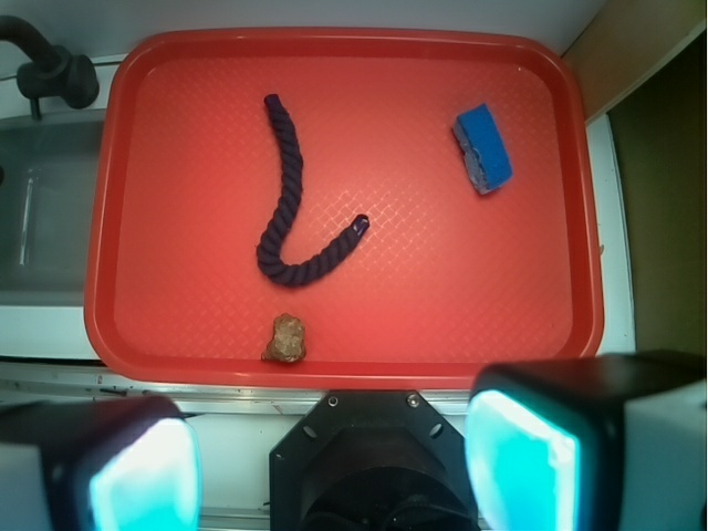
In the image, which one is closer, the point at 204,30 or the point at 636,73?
the point at 636,73

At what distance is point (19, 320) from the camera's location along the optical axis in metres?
0.295

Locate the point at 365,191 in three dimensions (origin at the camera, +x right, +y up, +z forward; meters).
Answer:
(0.024, 0.065, 0.303)

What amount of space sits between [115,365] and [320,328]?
0.163 metres

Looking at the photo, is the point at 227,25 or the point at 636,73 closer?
the point at 636,73

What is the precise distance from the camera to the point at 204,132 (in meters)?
0.305

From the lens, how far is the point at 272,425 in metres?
0.286

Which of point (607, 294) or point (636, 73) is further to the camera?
point (607, 294)

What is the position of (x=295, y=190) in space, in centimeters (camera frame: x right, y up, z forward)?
(-3.2, 6.4, 29.4)

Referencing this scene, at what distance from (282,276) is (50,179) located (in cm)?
23.6

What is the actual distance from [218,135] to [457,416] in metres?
0.303

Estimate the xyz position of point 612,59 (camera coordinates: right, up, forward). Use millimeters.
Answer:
(220, 168, 264)

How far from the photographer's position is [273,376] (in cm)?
27.3

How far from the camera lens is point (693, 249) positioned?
0.243 metres

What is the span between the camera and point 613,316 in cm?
30.1

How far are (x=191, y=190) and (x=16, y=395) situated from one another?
23.4 centimetres

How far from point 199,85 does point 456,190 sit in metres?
0.240

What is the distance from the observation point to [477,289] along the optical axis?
298 mm

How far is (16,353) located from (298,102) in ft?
1.072

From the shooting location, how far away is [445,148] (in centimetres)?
30.8

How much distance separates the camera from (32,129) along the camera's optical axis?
1.037 feet
